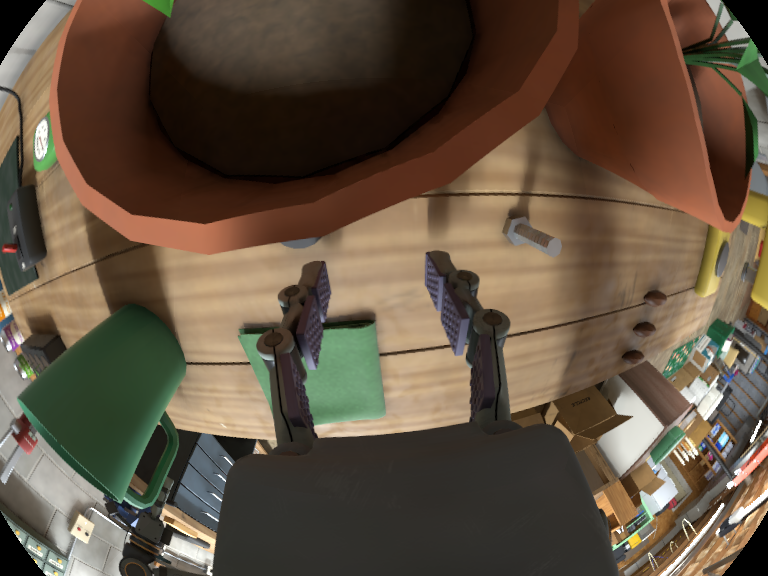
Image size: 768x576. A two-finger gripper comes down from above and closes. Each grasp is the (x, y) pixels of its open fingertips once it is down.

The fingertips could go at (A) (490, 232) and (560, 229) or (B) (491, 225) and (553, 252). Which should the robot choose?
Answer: B

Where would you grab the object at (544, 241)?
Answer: [[504, 206], [546, 258]]

